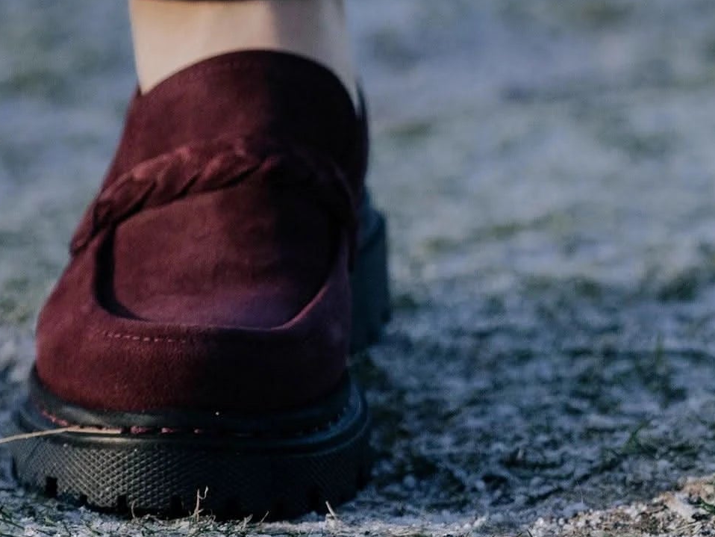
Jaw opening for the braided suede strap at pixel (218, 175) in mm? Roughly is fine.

about 15 millimetres

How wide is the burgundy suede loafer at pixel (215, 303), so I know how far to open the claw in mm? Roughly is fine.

about 97 millimetres

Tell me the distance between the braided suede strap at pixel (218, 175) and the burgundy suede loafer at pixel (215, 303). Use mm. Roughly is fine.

about 49 millimetres

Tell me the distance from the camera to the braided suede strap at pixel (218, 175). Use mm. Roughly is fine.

about 946 millimetres

